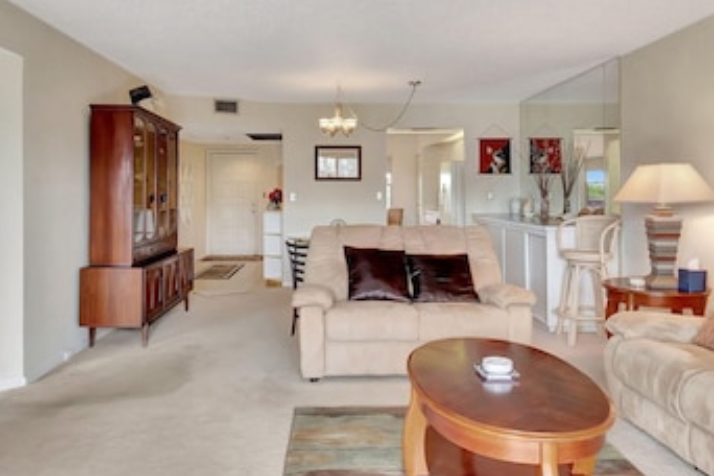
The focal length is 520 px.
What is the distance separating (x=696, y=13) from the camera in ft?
10.9

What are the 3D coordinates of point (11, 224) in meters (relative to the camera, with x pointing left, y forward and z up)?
(2.19, 3.23, 0.10)

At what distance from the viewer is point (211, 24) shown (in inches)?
135

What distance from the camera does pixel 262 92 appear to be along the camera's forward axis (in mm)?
5852

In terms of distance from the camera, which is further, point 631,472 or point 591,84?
point 591,84

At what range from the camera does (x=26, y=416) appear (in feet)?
9.57

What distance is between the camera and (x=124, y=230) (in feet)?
13.3

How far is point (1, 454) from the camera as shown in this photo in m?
2.50

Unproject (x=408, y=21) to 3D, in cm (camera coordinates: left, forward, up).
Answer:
(-34, 339, 147)

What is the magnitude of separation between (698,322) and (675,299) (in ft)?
1.47

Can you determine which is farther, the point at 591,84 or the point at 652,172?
the point at 591,84

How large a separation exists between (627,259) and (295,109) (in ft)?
13.7

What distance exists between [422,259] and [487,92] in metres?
2.96

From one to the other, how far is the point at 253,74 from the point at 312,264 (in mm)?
2136

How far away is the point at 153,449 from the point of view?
2.57m

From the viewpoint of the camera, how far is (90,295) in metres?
4.01

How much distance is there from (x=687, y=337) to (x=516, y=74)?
3.04 meters

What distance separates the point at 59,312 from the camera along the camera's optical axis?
12.4 feet

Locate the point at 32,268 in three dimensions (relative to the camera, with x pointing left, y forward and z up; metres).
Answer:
(2.14, 3.39, -0.19)

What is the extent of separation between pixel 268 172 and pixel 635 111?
6276 mm

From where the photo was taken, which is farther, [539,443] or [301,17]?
[301,17]

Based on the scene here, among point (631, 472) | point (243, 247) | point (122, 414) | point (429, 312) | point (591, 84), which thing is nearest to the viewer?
point (631, 472)

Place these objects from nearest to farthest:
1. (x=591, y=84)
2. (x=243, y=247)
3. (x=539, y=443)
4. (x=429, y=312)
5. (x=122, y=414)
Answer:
(x=539, y=443) → (x=122, y=414) → (x=429, y=312) → (x=591, y=84) → (x=243, y=247)
